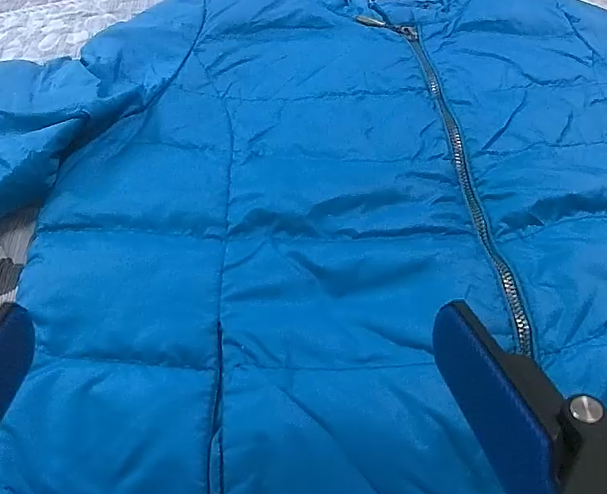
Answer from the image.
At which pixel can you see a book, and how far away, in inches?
Not found.

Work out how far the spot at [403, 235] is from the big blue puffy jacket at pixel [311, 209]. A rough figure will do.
2 inches.

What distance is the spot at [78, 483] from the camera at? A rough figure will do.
6 inches.

